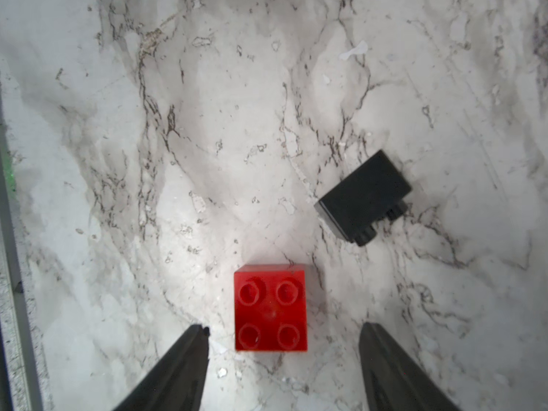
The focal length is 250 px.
**Which is the more faraway one, point (174, 372) or the tabletop at (114, 172)? Reply in plain English.**
The tabletop at (114, 172) lies farther out.

**Can you tell if point (57, 0) is more than 110 mm away from the camera?**
Yes

**What distance is point (521, 224) from the camera at? Reply in plain English.**
Roughly 117 mm.

**Point (267, 100) and point (190, 407): which is further from the camera? Reply in plain English.**
My answer is point (267, 100).

**what is distance of point (356, 236) to the camera
Reply in plain English.**
It's about 96 mm away.

